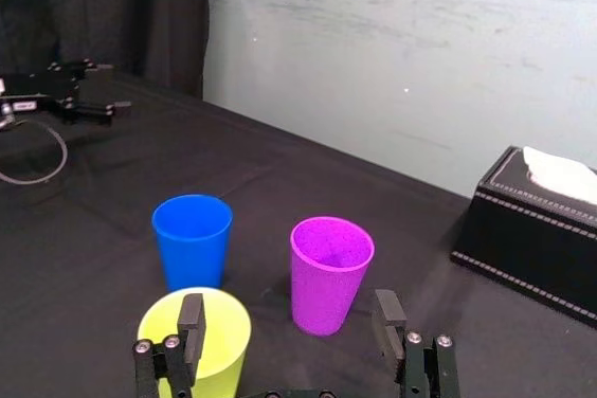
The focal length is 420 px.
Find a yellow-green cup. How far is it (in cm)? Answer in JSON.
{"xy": [229, 324], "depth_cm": 26.6}
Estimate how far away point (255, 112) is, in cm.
110.8
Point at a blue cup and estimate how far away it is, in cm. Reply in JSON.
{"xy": [191, 223], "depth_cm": 37.2}
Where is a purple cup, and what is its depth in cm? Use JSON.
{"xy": [332, 250], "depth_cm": 35.7}
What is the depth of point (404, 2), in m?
0.769
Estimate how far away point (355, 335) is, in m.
0.345
